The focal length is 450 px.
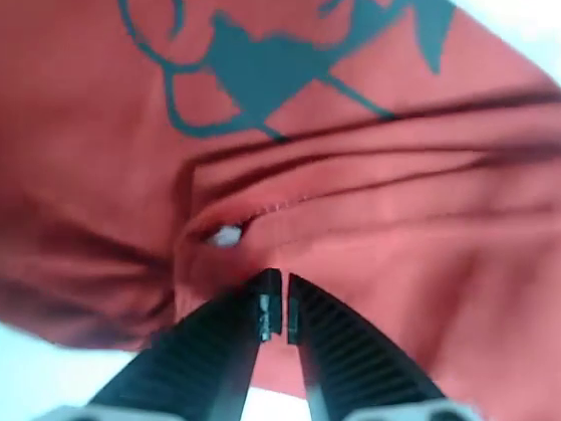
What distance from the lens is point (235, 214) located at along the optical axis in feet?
0.437

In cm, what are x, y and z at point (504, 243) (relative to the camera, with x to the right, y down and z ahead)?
(6.8, 1.0, 13.4)

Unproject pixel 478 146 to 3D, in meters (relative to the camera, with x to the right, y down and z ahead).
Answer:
(0.058, -0.019, 0.129)

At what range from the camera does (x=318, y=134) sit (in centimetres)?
12.8

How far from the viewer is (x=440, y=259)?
0.450 ft

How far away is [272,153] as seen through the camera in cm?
12.9

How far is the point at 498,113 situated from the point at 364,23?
0.045 metres

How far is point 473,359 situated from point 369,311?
0.119 ft

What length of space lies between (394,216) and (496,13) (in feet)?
0.204

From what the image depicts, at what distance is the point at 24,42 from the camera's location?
123 millimetres

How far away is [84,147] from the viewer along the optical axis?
0.431ft

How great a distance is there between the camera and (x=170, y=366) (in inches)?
3.69

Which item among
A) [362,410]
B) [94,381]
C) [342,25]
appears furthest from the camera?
[94,381]

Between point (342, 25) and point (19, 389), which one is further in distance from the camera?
point (19, 389)

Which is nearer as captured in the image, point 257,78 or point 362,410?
point 362,410

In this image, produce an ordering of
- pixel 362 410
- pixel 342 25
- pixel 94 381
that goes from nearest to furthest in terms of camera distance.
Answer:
pixel 362 410, pixel 342 25, pixel 94 381

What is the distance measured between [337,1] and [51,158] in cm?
8.9

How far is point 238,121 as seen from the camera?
0.128 m

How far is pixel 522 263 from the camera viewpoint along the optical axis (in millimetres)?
135

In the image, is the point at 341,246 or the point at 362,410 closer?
the point at 362,410

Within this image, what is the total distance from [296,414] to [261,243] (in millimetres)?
77

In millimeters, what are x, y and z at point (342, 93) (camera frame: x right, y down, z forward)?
(17, -32, 125)

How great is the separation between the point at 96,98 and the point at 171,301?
6.2 centimetres
